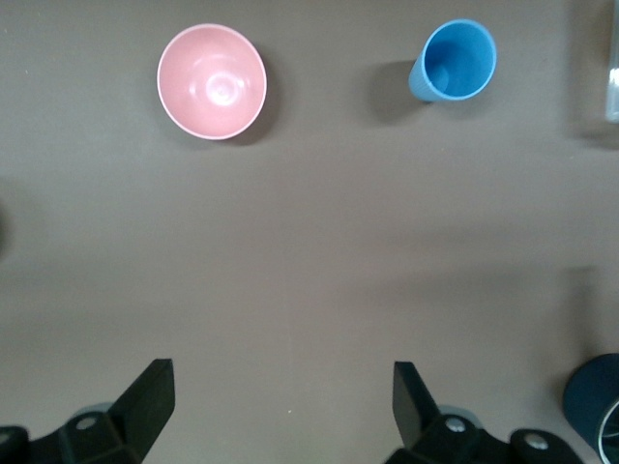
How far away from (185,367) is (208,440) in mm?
135

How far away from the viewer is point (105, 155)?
52.8 cm

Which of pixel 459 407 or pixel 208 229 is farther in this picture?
pixel 459 407

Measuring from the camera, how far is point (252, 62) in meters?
0.468

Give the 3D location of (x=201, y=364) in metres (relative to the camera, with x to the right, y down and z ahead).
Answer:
(-0.174, 0.207, 0.588)

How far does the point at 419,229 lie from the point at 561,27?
1.081 ft

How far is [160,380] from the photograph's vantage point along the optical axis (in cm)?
13.6

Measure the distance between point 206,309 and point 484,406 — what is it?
18.55 inches

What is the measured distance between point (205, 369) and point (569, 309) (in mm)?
574

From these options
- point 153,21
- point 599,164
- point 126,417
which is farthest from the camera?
point 599,164

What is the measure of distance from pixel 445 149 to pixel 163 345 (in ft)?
1.692

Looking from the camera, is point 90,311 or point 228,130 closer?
point 228,130

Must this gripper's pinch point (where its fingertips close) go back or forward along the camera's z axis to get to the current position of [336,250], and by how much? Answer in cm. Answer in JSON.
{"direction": "forward", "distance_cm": 39.1}

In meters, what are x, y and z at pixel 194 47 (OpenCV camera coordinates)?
(-0.148, -0.235, 0.470)

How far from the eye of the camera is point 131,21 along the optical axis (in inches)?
19.56

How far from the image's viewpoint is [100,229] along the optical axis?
0.547 metres

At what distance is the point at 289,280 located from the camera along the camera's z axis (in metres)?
0.563

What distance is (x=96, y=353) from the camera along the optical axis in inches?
22.97

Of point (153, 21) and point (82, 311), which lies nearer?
point (153, 21)

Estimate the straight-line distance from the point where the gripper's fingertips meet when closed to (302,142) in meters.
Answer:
0.408

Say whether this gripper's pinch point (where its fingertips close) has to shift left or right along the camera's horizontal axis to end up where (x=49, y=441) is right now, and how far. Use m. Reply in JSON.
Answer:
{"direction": "left", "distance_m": 0.062}

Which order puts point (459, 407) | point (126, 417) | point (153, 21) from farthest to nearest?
point (459, 407) → point (153, 21) → point (126, 417)

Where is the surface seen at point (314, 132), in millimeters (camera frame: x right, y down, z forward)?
(4, -141, 524)

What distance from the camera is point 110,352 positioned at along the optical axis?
583mm

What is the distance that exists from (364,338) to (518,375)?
0.258m

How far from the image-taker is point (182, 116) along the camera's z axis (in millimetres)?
483

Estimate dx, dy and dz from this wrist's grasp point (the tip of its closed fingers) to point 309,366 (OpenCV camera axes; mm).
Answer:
(6, 151, 425)
